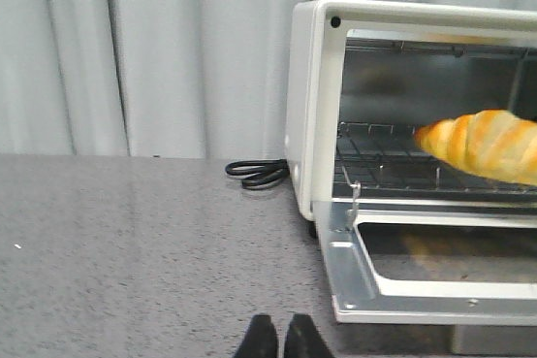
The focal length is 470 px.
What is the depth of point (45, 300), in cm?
33.3
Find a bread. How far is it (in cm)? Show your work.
Location: (493, 145)
Edges: (499, 179), (514, 116)
Size in pixels = sqrt((514 - 499)^2 + (179 - 116)^2) = 65 px
Real size ≈ 5.3 cm
Distance from the camera = focal length * real size / size in pixels = 470 * 5.3 / 65 = 38.3 cm
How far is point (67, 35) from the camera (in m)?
0.593
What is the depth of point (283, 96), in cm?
64.0
